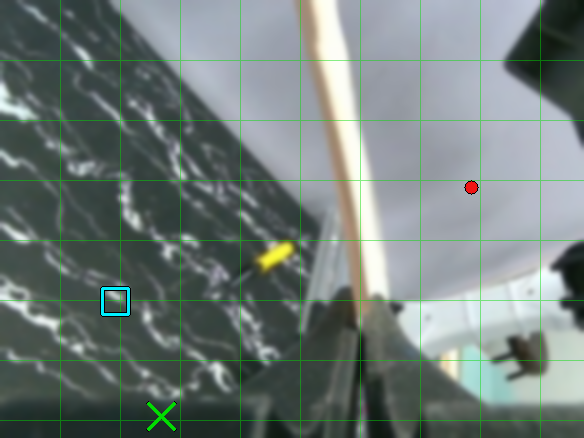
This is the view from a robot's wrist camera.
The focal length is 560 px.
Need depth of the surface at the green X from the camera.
Depth: 0.034 meters.
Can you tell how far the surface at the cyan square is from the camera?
Approximately 0.554 meters.
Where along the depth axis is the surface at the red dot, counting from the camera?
It's roughly 0.854 meters from the lens.
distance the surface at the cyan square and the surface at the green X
Straight line: 0.547 meters.
